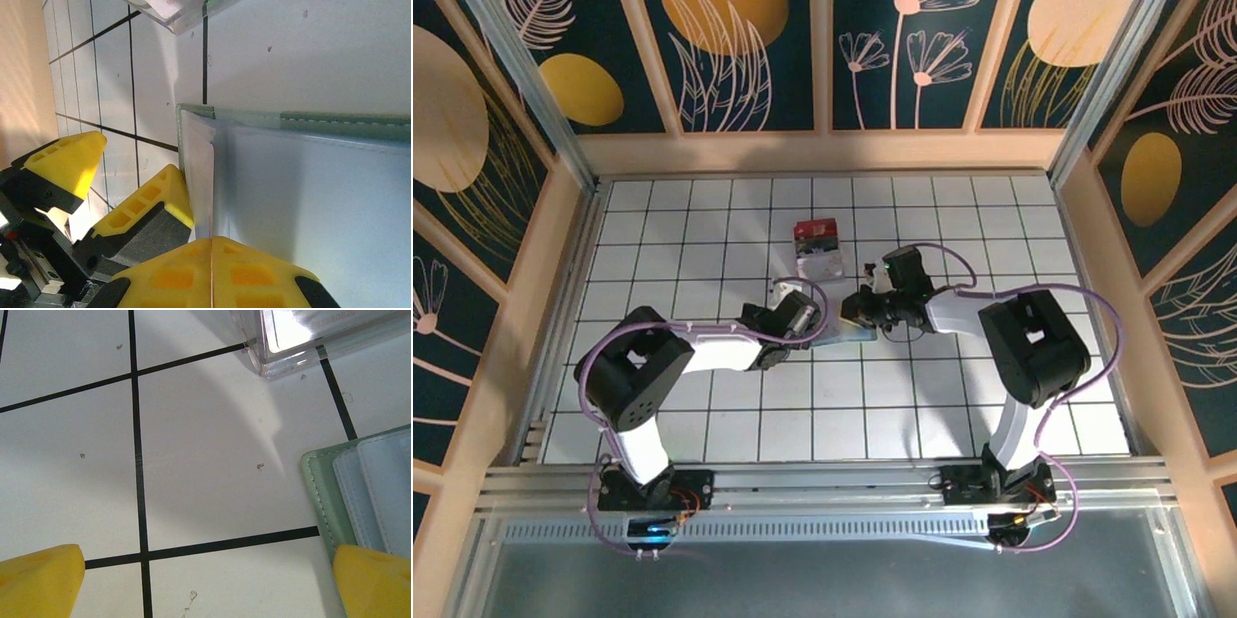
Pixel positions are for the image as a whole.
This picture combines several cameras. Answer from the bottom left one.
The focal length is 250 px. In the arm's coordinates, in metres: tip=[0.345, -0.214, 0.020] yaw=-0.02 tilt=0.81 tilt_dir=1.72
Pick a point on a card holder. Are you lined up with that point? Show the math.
Card holder: at (327, 496)
Going straight down, the gripper lands at: (213, 556)
Error right in the picture ≈ 0.048 m
Error up in the picture ≈ 0.024 m
Picture right, in the arm's axes = (cos(yaw), sin(yaw)) = (cos(-0.02), sin(-0.02)) = (1.000, -0.020)
Picture up, in the arm's axes = (-sin(yaw), cos(yaw)) = (0.020, 1.000)
Move = error right * picture right + error up * picture up = 0.048 * (1.000, -0.020) + 0.024 * (0.020, 1.000) = (0.048, 0.023) m
New position = tip + move = (0.345, -0.214) + (0.048, 0.023) = (0.393, -0.191) m
Length of the move = sqrt(0.048^2 + 0.023^2) = 0.053 m
Lined up (within 0.02 m)? 0.053 >= 0.02, so no
